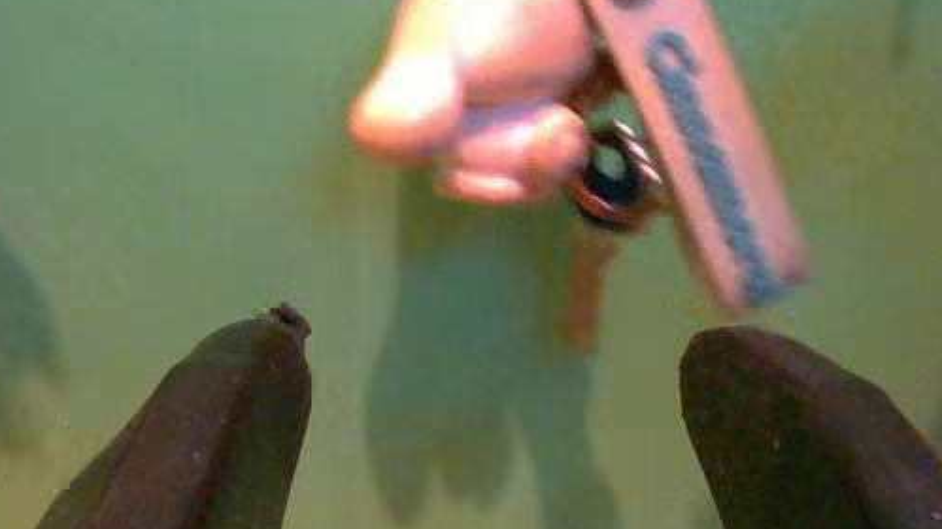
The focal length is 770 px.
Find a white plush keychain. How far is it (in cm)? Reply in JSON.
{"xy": [510, 40], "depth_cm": 10.4}
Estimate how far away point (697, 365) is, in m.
0.100
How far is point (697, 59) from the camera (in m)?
0.109
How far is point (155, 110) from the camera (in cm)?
11.5
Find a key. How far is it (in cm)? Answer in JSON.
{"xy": [614, 193], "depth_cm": 12.7}
